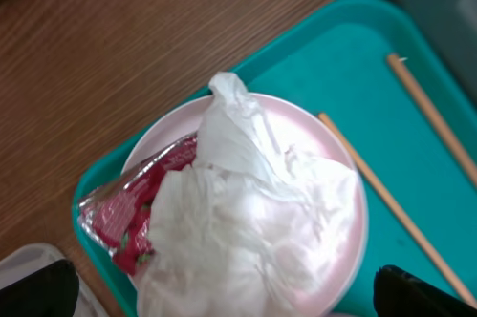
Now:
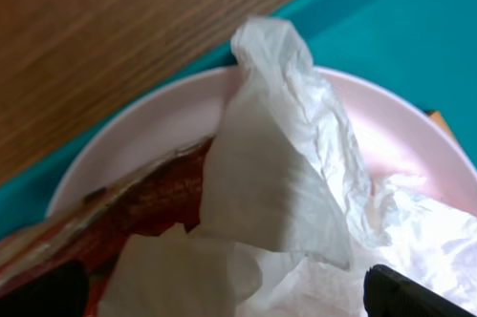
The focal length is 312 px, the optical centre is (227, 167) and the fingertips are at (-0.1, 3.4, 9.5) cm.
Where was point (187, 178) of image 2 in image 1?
[192, 147]
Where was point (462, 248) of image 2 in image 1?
[339, 181]
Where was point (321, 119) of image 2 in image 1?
[253, 116]
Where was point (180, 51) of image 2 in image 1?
[186, 89]
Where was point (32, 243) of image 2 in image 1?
[116, 184]
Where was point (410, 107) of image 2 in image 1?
[305, 111]
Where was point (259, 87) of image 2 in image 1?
[220, 101]
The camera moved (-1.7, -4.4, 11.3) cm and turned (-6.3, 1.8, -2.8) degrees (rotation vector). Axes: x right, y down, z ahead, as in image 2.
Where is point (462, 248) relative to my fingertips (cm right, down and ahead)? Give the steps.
In image 1: (339, 181)
Lens distortion: small
With the camera's turn undone = (339, 181) rotated by (6.3, -1.8, 2.8) degrees = (328, 152)
Shift in x = 328 - 462 = -134 px
Pixels from centre = 328 - 227 = 101 px
Depth = (focal length × move right - pixels from centre × move ahead) / shift = (312 × (-1.7) - 101 × 11.3) / (-134) = (-530.4 - 1141.3) / (-134) = -1671.7 / (-134) = 12.5 cm
Right of the camera ≈ 9.6 cm
Down from the camera ≈ 3.3 cm
From the fingertips = (right, down, depth) - fingertips = (9.6, 3.3, 12.5) - (-0.1, 3.4, 9.5) = (9.7, -0.1, 3.0) cm
Between the fingers? no
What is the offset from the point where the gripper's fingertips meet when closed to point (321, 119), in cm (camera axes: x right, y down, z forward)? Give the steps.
In image 1: (253, 116)
Lens distortion: small
With the camera's turn undone = (253, 116) rotated by (6.3, -1.8, 2.8) degrees = (247, 81)
Shift in x = 247 - 321 = -74 px
Pixels from centre = 247 - 227 = 20 px
Depth = (focal length × move right - pixels from centre × move ahead) / shift = (312 × (-1.7) - 20 × 11.3) / (-74) = (-530.4 - 226) / (-74) = -756.4 / (-74) = 10.2 cm
Right of the camera = (x - centre x) × depth / focal length = (321 - 227) × 10.2 / 312 = 3.1 cm
Down from the camera = (y - centre y) × depth / focal length = (119 - 167) × 10.2 / 312 = -1.6 cm
From the fingertips = (right, down, depth) - fingertips = (3.1, -1.6, 10.2) - (-0.1, 3.4, 9.5) = (3.2, -5.0, 0.7) cm
Between the fingers? no
